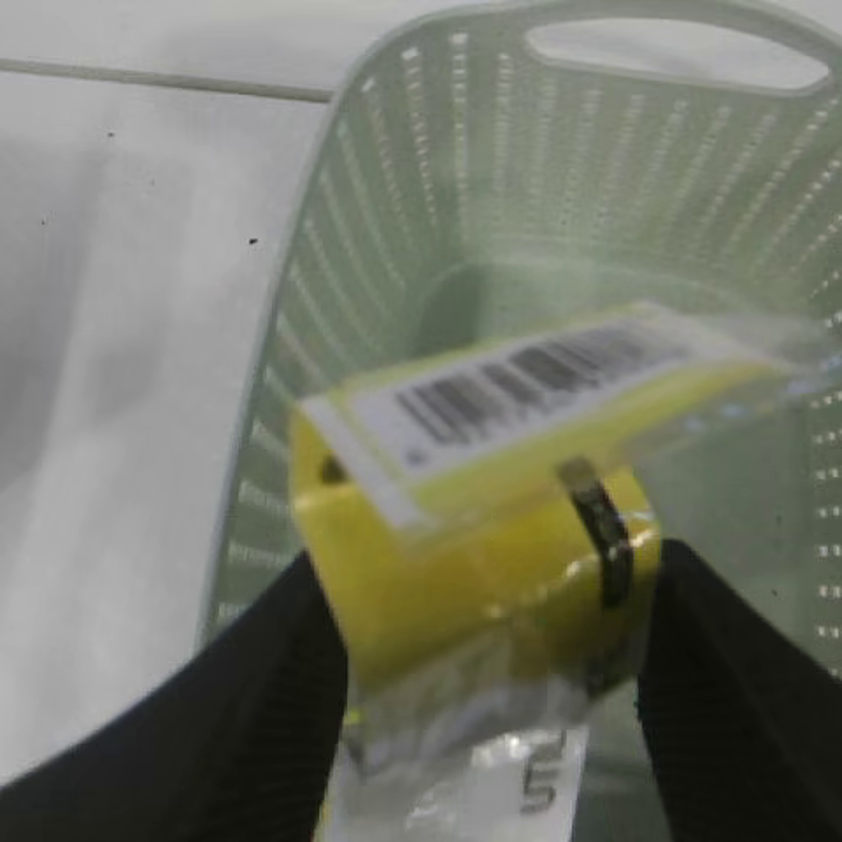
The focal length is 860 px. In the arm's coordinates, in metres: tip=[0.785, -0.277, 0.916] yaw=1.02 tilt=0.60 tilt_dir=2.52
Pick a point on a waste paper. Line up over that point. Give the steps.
Waste paper: at (476, 527)
Where the gripper would land: (486, 568)
Gap right in the image: about -0.003 m
Gap up in the image: about 0.005 m
Image right, in the arm's axes = (cos(yaw), sin(yaw)) = (cos(1.02), sin(1.02)) = (0.523, 0.852)
Image up, in the arm's axes = (-sin(yaw), cos(yaw)) = (-0.852, 0.523)
Move = gap right * image right + gap up * image up = -0.003 * (0.523, 0.852) + 0.005 * (-0.852, 0.523) = (-0.006, 0.000) m
Goal = tip + move = (0.785, -0.277) + (-0.006, 0.000) = (0.779, -0.277) m
Distance to move = sqrt((-0.006)^2 + 0.000^2) = 0.006 m
Lined up to begin with (within 0.02 m)? 0.006 < 0.02, so yes
